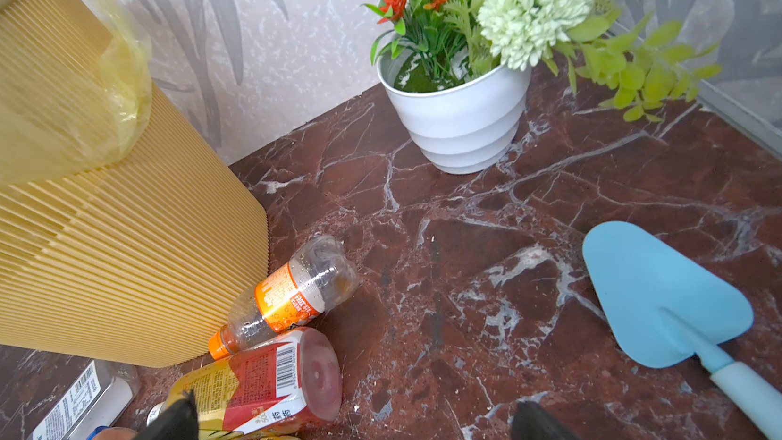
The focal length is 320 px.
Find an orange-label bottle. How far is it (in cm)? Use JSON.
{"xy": [284, 308], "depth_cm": 28.6}
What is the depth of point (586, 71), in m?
0.213
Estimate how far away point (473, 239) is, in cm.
29.6
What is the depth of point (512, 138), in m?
0.331
